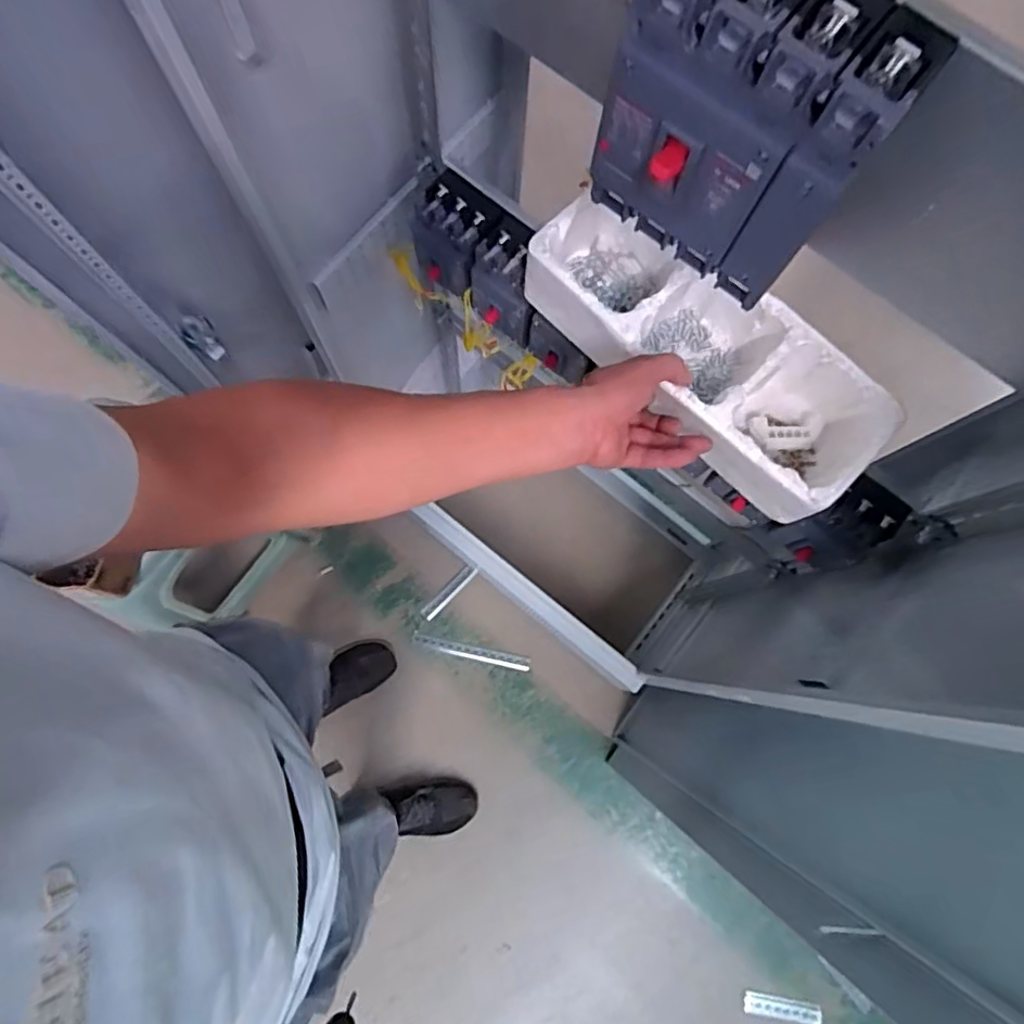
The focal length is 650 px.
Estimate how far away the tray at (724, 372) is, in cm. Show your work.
Edges: (558, 213), (855, 481)
Real size ≈ 36.4 cm
Size in the image = √((855 − 558)² + (481 − 213)²) = 400 px
Depth = focal length × real size ÷ size in the image = 650 × 36.4 ÷ 400 = 59.1 cm
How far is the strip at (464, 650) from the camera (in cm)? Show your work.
Edges: (413, 639), (530, 666)
Real size ≈ 27.9 cm
Size in the image = √((530 − 413)² + (666 − 639)²) = 120 px
Depth = focal length × real size ÷ size in the image = 650 × 27.9 ÷ 120 = 151.1 cm
